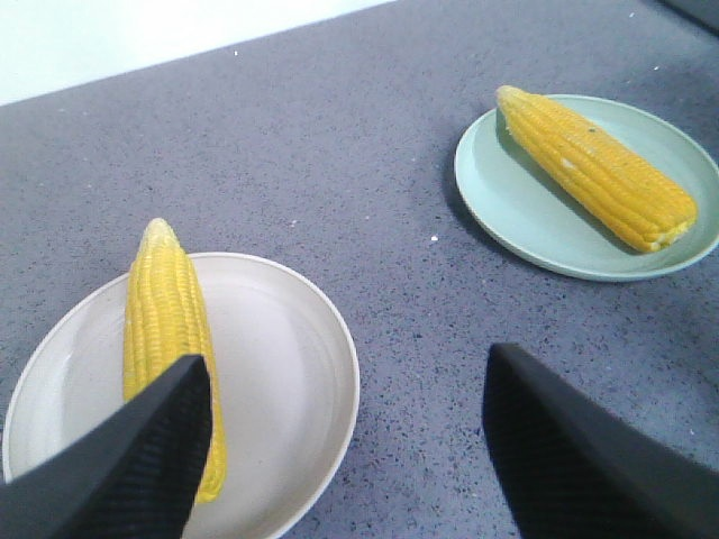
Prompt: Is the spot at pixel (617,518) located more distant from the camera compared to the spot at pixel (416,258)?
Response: No.

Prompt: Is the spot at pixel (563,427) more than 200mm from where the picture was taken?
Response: No.

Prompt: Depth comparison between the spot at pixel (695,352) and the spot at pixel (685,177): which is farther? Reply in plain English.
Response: Of the pair the spot at pixel (695,352) and the spot at pixel (685,177), the one farther out is the spot at pixel (685,177).

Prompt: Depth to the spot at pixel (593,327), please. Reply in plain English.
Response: Looking through the camera, the spot at pixel (593,327) is about 355mm away.

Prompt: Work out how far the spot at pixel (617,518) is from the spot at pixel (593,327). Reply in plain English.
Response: Measured point to point, the spot at pixel (617,518) and the spot at pixel (593,327) are 311mm apart.

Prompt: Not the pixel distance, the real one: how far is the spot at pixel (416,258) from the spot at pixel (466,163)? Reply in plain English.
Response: The real-world distance between the spot at pixel (416,258) and the spot at pixel (466,163) is approximately 91mm.

